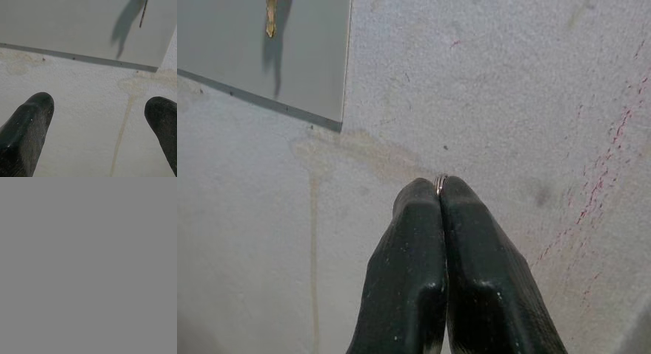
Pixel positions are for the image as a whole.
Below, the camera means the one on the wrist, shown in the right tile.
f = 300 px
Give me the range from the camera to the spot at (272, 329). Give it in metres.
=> Approximately 0.437m.
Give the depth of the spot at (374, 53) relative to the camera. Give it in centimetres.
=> Approximately 21.9cm.
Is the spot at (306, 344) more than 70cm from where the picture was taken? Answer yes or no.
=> No.
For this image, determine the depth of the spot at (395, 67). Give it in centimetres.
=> Approximately 21.4cm.
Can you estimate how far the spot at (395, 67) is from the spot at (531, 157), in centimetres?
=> Approximately 11.2cm.
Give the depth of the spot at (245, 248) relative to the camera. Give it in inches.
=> Approximately 15.8in.
